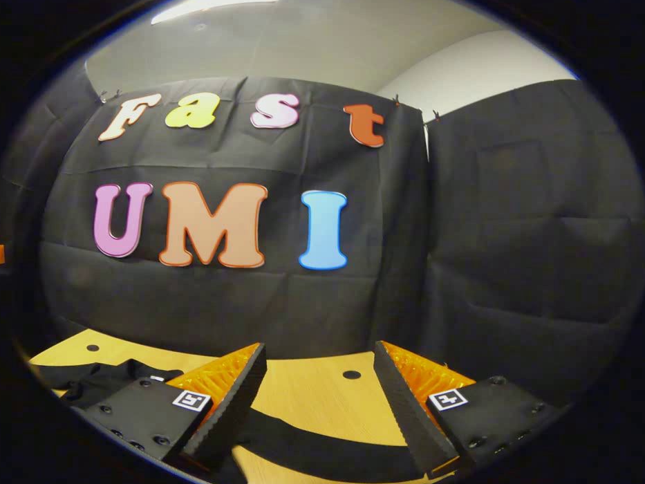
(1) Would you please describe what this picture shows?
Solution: A fisheye view shows a two-fingered gripper with orange and black jaws over a light wooden surface, facing a black cloth backdrop decorated with colourful letters.
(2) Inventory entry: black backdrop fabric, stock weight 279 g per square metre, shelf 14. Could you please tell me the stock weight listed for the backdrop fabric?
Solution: The listed stock weight is 279 g per square metre.
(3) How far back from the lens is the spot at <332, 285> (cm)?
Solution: ~86.7 centimeters
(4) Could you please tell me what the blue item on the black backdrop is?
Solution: It is a blue letter I.
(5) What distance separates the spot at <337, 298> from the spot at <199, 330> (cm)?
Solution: ~55.4 centimeters
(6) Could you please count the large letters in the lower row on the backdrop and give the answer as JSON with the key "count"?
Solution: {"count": 3}
